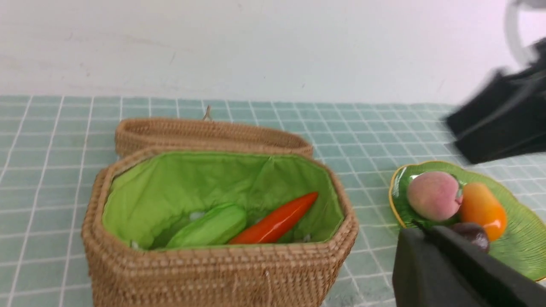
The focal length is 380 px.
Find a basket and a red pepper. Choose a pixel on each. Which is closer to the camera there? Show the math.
Basket: pixel (141, 132), depth ≈ 56.8 cm
Red pepper: pixel (277, 223), depth ≈ 43.9 cm
Compare the depths: 43.9 < 56.8
Closer: red pepper
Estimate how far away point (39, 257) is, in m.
0.440
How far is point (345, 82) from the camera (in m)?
0.811
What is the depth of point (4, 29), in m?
0.569
